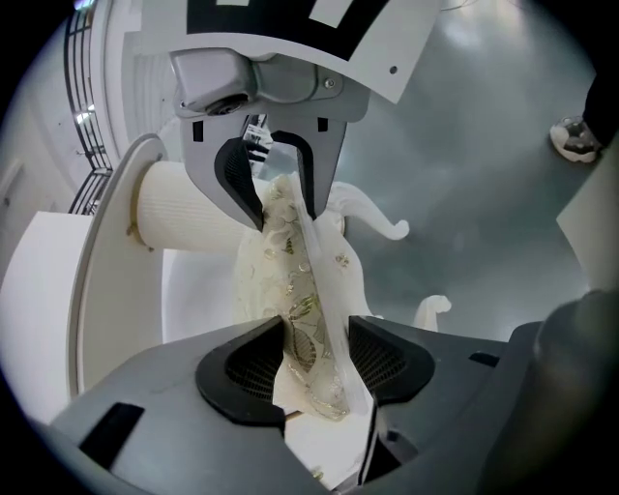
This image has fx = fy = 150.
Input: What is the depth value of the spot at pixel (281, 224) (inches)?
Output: 4.5 in
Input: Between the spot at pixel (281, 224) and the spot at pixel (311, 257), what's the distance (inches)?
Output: 1.4 in
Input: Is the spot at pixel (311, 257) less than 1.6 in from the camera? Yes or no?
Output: no
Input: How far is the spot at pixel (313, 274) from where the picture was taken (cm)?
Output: 9.8 cm
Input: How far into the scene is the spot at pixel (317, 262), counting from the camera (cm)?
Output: 10.2 cm
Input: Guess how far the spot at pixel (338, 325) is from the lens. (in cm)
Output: 8.9 cm
